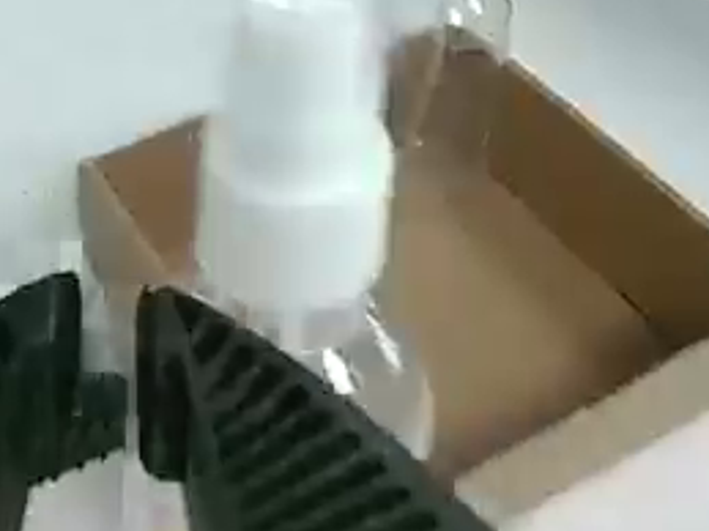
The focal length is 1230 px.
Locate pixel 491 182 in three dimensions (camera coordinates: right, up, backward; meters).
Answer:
(0.048, 0.030, -0.445)

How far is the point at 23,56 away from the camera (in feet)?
1.552

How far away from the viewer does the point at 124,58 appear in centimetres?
47.7

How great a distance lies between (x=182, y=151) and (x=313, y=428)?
1.019 feet

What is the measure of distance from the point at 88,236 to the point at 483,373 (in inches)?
5.29

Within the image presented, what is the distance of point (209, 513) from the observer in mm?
105

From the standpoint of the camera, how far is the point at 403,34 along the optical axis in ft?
1.303

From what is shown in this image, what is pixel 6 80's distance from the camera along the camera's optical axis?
464 millimetres

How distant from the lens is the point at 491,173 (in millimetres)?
448

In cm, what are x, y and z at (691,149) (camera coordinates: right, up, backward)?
(12.1, 4.3, -46.9)

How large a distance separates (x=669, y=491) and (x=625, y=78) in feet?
0.585

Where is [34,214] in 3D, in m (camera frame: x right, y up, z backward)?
(-0.111, 0.017, -0.423)

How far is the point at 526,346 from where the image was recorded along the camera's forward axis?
40.4 cm

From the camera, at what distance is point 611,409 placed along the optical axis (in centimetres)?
35.8

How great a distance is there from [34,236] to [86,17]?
0.386ft

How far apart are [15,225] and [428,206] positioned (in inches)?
5.67

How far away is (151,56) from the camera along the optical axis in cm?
47.8
